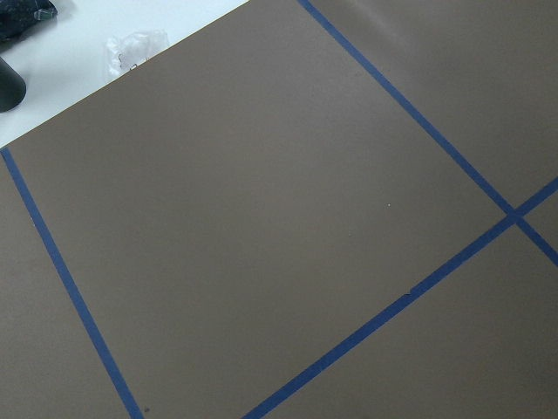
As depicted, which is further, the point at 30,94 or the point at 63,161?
the point at 30,94

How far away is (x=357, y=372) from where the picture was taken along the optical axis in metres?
0.368

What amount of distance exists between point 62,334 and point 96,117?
246mm

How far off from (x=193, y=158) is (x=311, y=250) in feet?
0.549

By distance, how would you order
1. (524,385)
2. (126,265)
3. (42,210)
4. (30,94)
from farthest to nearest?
(30,94) → (42,210) → (126,265) → (524,385)

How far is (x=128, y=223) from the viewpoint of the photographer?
432 mm

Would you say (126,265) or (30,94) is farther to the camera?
(30,94)

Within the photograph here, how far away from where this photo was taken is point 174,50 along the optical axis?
1.647ft

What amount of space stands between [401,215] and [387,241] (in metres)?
0.032

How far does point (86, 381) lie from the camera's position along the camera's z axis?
1.256 feet

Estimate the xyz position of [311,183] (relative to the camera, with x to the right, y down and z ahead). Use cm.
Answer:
(3.5, -2.9, 43.1)

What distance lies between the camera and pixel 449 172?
0.423 m

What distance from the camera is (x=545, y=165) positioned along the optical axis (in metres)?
0.418

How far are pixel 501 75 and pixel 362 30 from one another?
168 mm

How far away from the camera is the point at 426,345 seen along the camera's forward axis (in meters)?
0.371

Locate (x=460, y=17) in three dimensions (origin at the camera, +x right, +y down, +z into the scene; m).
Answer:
(0.219, -0.233, 0.486)

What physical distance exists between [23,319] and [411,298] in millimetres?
385

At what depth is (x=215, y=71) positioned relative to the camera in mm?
487

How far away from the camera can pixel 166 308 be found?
399 mm

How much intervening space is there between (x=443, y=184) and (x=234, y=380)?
28.3 centimetres

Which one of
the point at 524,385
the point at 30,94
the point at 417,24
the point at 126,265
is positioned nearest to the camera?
the point at 524,385

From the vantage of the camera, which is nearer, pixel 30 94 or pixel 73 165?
pixel 73 165

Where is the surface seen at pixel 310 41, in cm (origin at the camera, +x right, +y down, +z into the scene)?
(3.9, -20.6, 49.1)
